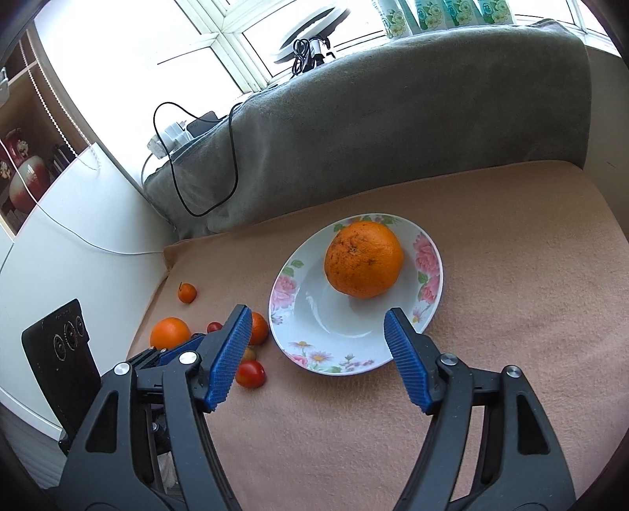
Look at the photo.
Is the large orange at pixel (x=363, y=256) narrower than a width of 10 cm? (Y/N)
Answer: Y
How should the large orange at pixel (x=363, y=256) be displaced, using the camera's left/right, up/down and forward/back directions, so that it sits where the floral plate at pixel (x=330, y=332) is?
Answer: left: 2.6 cm; down: 7.5 cm; forward: 2.3 cm
